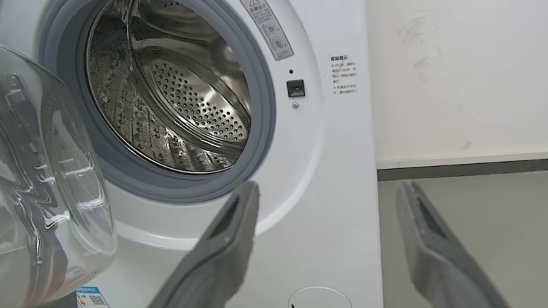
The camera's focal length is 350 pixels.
- Depth to the surface at (380, 35), please.
- Around 0.948 metres.
- depth from camera for the surface at (332, 162)
- Around 0.478 metres.
- how about the surface at (277, 257), is it farther than 0.4 metres from the camera
Reply YES or NO.
- YES.
- At what distance from the camera does the surface at (489, 101) appear?
- Close to 0.954 metres.
